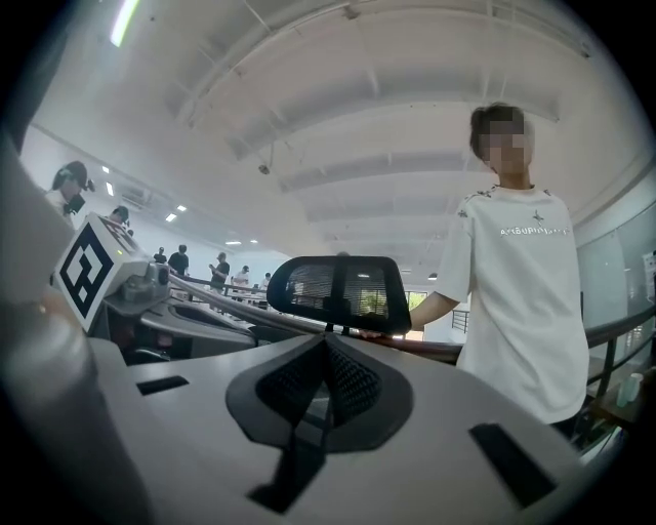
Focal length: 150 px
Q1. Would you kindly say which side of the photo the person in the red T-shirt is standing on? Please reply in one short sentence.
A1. The person standing on the right is wearing a white T-shirt, not a red one.

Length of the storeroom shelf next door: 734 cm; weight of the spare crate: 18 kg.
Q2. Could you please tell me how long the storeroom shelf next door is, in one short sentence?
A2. The storeroom shelf next door is 734 cm long.

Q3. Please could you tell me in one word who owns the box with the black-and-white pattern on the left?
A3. Unknown

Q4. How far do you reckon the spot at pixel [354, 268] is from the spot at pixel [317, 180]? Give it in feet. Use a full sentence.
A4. A string stretched from the spot at pixel [354, 268] to the spot at pixel [317, 180] would measure 12.2 feet.

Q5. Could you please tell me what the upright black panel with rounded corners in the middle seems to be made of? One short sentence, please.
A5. It seems to be made of mesh held in a plastic frame.

